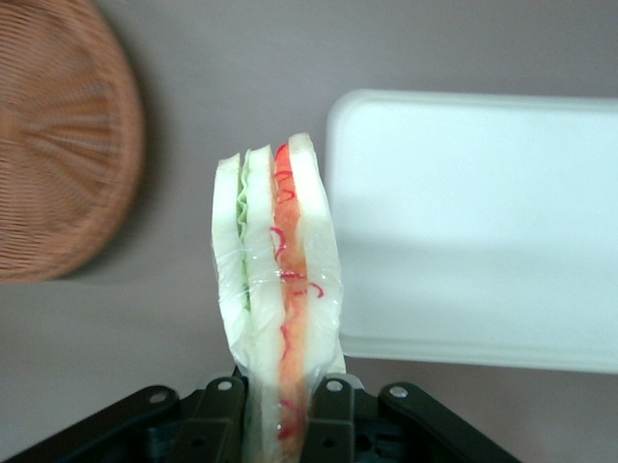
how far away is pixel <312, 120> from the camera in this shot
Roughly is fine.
36 cm
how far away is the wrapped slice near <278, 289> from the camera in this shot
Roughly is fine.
13 cm
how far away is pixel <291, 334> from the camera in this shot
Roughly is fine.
13 cm
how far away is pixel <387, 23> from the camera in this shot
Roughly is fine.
34 cm
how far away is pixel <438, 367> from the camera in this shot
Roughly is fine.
41 cm
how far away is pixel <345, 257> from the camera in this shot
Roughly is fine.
39 cm
